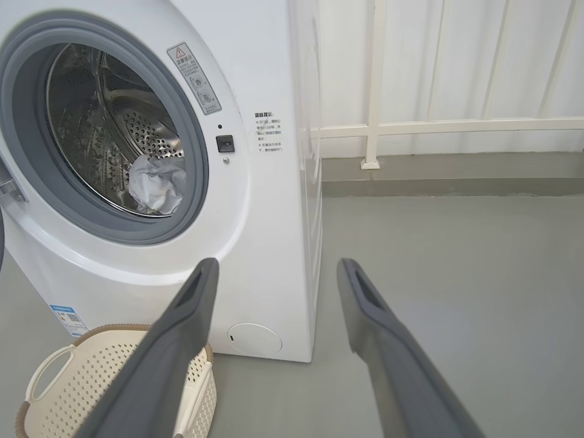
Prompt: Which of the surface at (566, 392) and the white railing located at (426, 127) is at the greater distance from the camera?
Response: Looks like the white railing located at (426, 127).

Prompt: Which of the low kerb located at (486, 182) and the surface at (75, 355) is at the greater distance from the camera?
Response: Looks like the low kerb located at (486, 182).

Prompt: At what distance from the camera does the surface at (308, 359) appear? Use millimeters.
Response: Approximately 552 millimeters.

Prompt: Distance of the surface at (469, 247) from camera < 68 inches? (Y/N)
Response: Y

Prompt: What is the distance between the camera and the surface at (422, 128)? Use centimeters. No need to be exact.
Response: The surface at (422, 128) sits about 108 centimeters away.

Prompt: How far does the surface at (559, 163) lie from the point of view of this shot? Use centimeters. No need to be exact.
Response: 110 centimeters.

